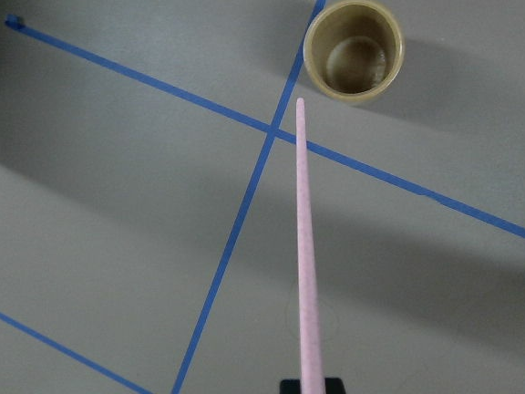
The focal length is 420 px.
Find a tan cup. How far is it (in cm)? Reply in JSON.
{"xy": [353, 42], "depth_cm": 45.6}
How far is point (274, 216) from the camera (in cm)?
50.2
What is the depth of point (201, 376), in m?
0.550
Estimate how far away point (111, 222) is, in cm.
54.5
